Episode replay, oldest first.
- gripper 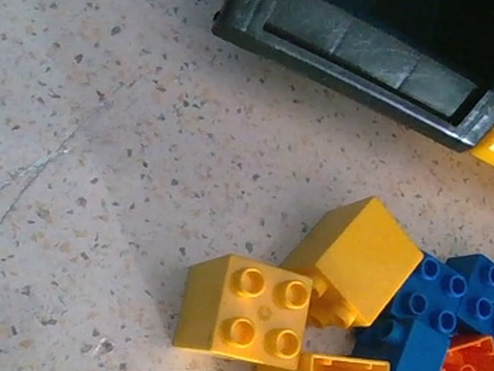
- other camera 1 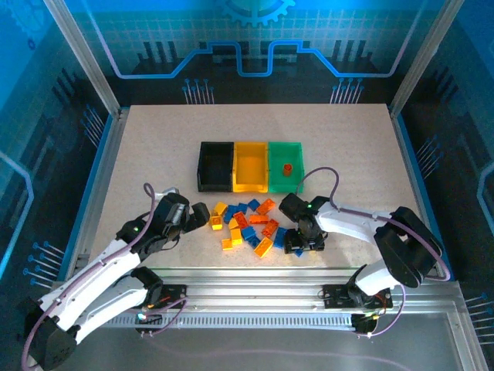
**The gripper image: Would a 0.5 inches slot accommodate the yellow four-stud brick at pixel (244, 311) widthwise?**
No

